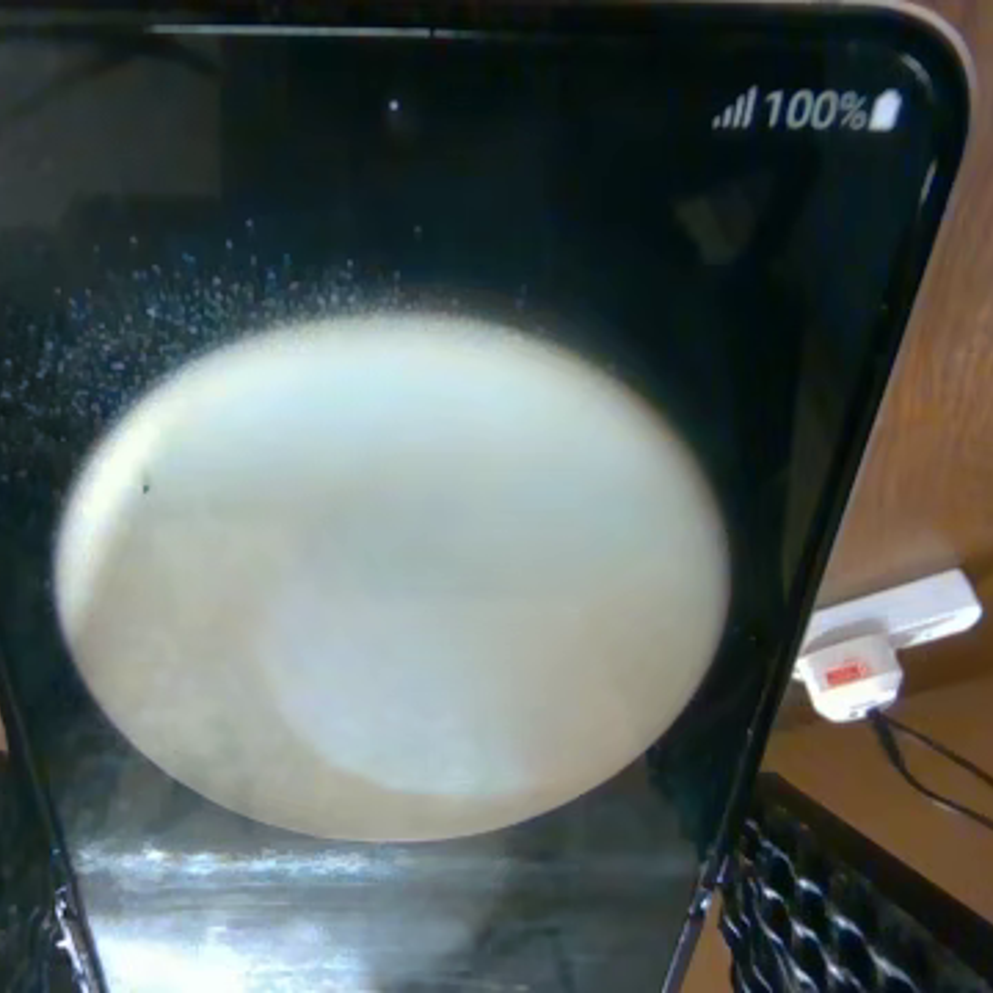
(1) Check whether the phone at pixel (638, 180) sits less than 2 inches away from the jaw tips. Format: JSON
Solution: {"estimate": false}
